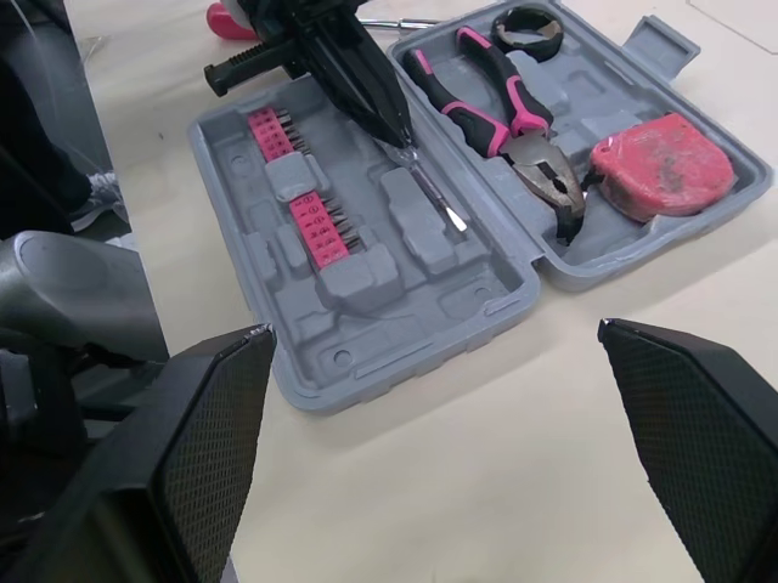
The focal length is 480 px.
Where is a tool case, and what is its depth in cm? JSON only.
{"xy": [428, 292], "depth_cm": 22.3}
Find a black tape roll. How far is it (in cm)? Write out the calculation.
Pixel: (523, 18)
Edges: (494, 22), (562, 42)
Span in pixels = √((562 − 494)² + (42 − 22)²) = 71 px
Real span ≈ 4.5 cm
Distance = focal length × real span ÷ span in pixels = 480 × 4.5 ÷ 71 = 30.4 cm
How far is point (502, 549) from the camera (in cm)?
17.7
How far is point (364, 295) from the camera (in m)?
0.218
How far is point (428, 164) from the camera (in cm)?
25.7
